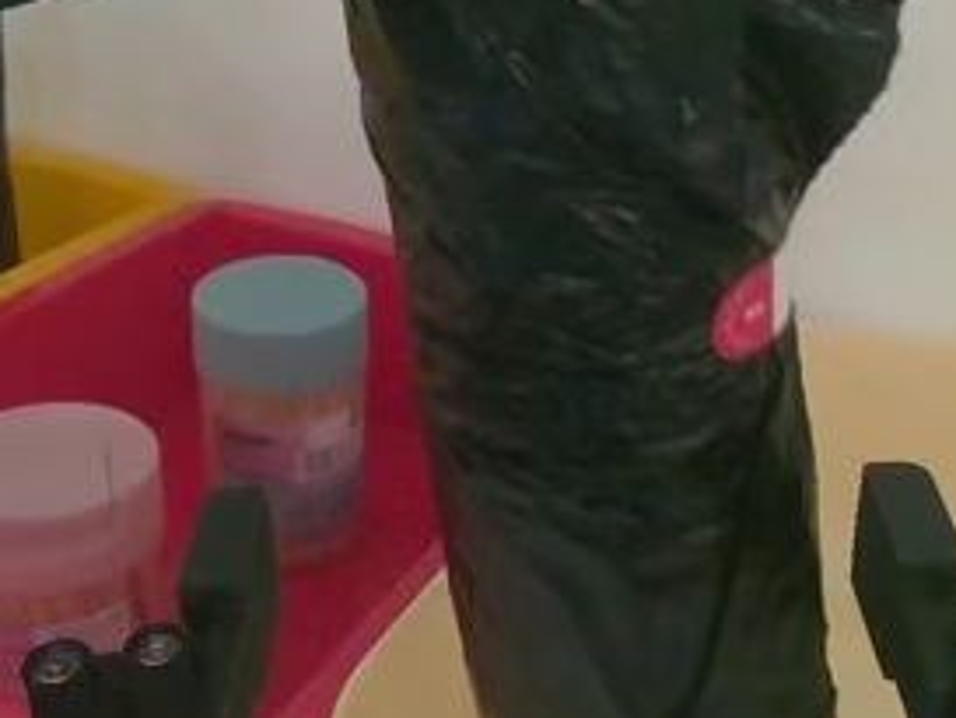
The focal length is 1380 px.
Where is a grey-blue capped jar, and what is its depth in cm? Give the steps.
Location: (278, 404)
Edge pixels: (281, 257), (281, 551)
Size in the image = 551 - 257 = 294 px
Real size ≈ 8.5 cm
Depth = focal length × real size / size in the image = 1380 × 8.5 / 294 = 39.9 cm
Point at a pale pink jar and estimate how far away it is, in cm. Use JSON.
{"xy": [54, 509], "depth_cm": 29.1}
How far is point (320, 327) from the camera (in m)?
0.374
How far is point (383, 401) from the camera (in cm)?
46.9
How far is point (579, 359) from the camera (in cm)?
14.0
